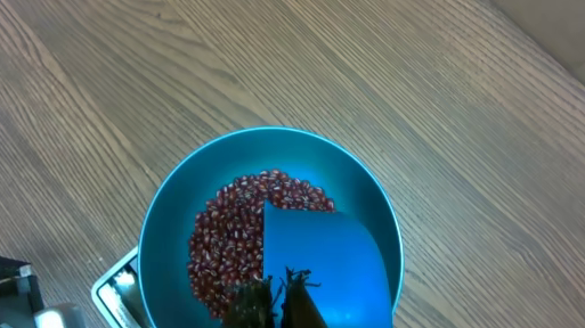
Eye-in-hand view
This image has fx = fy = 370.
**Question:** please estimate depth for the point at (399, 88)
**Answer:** 36.7 centimetres.

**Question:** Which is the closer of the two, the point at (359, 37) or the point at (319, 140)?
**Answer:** The point at (319, 140).

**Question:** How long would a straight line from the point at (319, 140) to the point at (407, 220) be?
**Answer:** 14.4 centimetres.

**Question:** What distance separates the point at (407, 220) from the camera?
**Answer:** 34.1 centimetres.

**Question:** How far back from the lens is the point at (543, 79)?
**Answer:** 37.2 centimetres.

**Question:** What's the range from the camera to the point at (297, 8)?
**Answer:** 38.2 centimetres.

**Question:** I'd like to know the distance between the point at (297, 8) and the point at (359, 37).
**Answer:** 7.1 centimetres.

